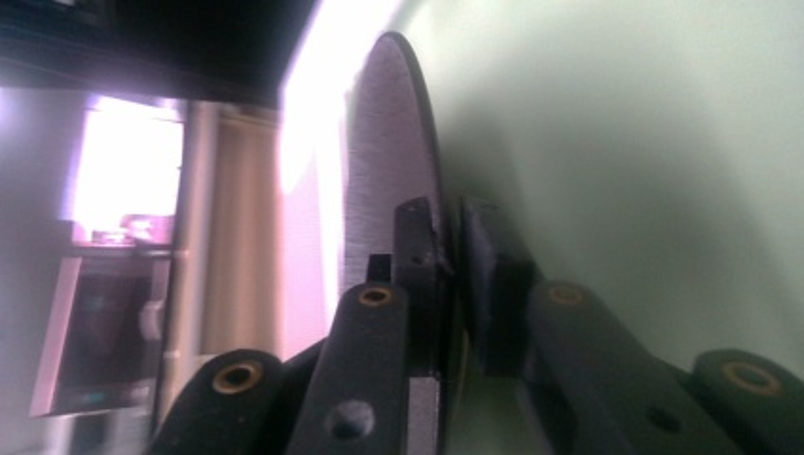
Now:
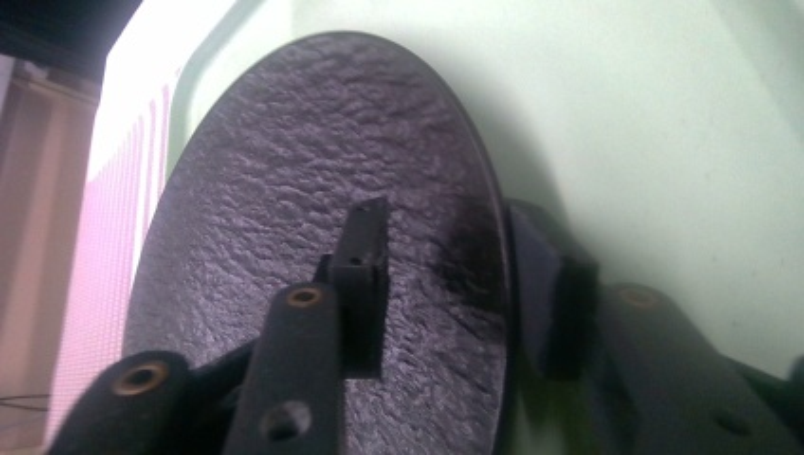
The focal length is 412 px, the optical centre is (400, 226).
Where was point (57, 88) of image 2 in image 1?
[248, 119]
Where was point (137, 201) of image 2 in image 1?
[333, 200]
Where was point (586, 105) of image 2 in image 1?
[759, 24]
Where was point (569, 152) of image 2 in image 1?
[742, 80]
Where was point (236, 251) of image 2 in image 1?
hidden
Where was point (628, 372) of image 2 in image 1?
on the gripper
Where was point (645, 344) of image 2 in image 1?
on the gripper
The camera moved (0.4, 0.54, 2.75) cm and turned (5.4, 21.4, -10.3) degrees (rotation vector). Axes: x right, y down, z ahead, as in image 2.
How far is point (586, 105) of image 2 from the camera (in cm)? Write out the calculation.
Same point in image 1: (759, 24)
Lens distortion: small
Without the rotation = (759, 24) rotated by (-5.4, -21.4, 10.3) degrees = (560, 145)
Shift in y = 145 - 105 = 40 px
Pixels from centre = 145 - 226 = -81 px
Depth = (focal length * move down - pixels from centre * move ahead) / shift = (412 * 0.54 - (-81) * 2.75) / 40 = (222.48 - (-222.75)) / 40 = 445.23 / 40 = 11.1 cm
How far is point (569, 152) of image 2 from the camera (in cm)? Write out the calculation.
Same point in image 1: (742, 80)
Lens distortion: small
Without the rotation = (742, 80) rotated by (-5.4, -21.4, 10.3) degrees = (545, 184)
Shift in y = 184 - 152 = 32 px
Pixels from centre = 184 - 226 = -42 px
Depth = (focal length * move down - pixels from centre * move ahead) / shift = (412 * 0.54 - (-42) * 2.75) / 32 = (222.48 - (-115.5)) / 32 = 337.98 / 32 = 10.6 cm
